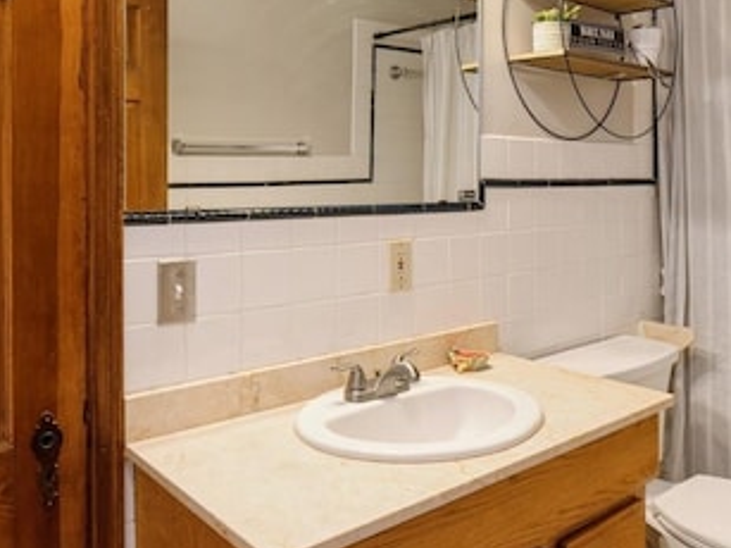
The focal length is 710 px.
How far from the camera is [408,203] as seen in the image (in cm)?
155

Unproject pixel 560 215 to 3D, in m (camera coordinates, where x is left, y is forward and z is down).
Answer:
(-0.53, 1.92, -0.16)

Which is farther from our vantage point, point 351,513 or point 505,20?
point 505,20

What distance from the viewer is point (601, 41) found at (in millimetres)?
1766

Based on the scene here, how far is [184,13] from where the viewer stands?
4.02 feet

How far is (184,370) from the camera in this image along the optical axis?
4.20ft

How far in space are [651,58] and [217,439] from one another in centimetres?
157

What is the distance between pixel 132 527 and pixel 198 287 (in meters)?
0.40

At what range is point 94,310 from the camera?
3.76 feet

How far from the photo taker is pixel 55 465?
1137 millimetres

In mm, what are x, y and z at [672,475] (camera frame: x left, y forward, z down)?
(-950, 2265, 610)

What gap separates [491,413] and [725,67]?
137cm

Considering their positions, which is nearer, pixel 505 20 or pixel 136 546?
pixel 136 546

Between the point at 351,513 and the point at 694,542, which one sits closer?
the point at 351,513

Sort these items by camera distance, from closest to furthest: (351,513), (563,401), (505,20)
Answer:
1. (351,513)
2. (563,401)
3. (505,20)

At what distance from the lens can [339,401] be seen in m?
1.36

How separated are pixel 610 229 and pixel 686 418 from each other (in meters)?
0.66

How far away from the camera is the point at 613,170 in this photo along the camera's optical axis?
2.08m

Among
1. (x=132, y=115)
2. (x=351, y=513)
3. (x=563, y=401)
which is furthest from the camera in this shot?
(x=563, y=401)

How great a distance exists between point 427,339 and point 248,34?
2.48 ft

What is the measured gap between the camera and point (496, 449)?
114cm

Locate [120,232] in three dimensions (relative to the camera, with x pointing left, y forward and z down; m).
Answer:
(0.40, 1.15, -0.07)

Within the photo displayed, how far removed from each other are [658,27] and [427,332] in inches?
49.2
